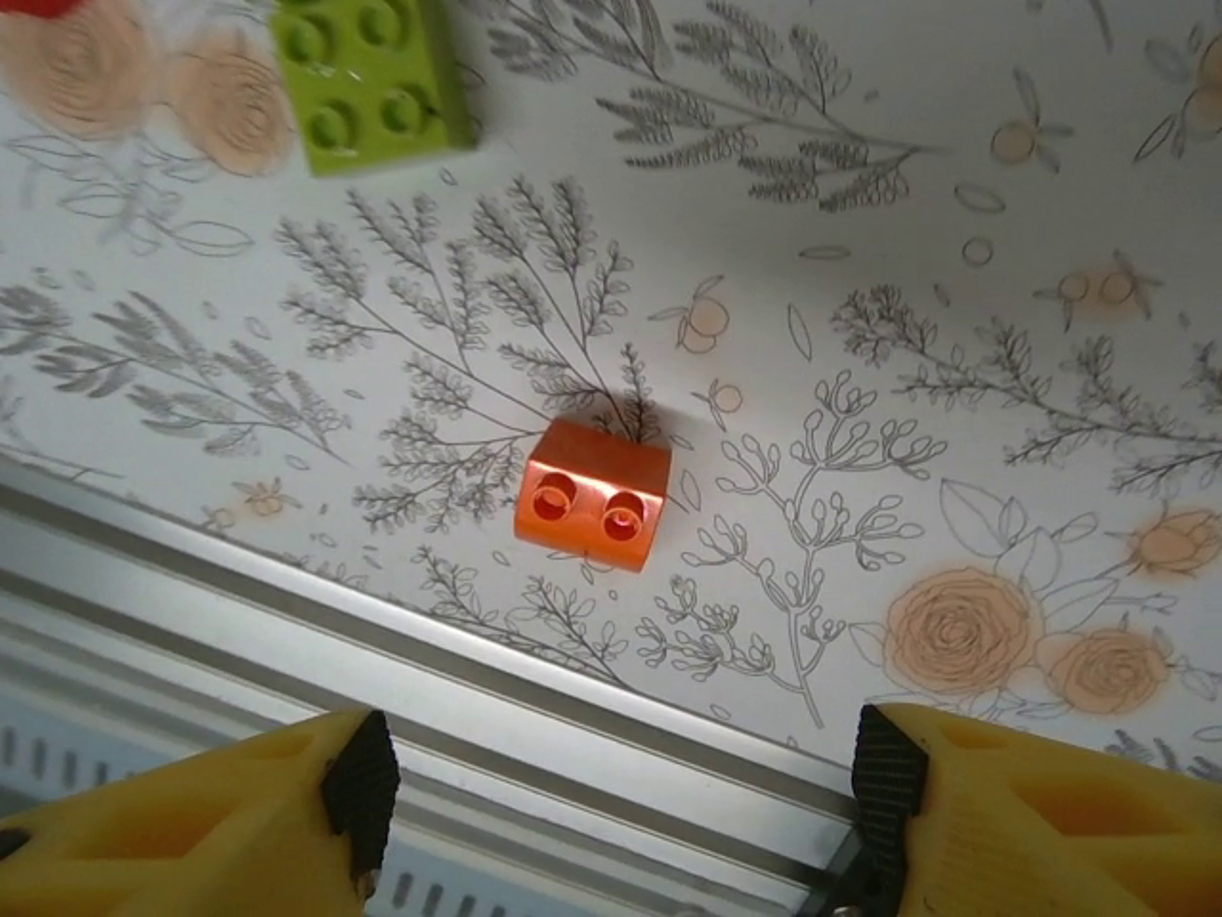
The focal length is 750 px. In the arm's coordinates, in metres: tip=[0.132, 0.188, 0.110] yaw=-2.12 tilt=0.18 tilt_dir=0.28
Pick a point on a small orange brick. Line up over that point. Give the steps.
Small orange brick: at (596, 497)
Spot straight below the gripper: (664, 514)
Offset right in the picture ≈ -0.015 m
Offset up in the picture ≈ 0.004 m
Picture right, in the arm's axes = (cos(yaw), sin(yaw)) = (cos(-2.12), sin(-2.12)) = (-0.522, -0.853)
Picture up, in the arm's axes = (-sin(yaw), cos(yaw)) = (0.853, -0.522)
Move = offset right × picture right + offset up × picture up = -0.015 × (-0.522, -0.853) + 0.004 × (0.853, -0.522) = (0.011, 0.011) m
Target = tip + move = (0.132, 0.188) + (0.011, 0.011) = (0.143, 0.199) m
Length of the move = √(0.011² + 0.011²) = 0.016 m
Lined up before the move (within 0.02 m)? 0.016 < 0.02, so yes
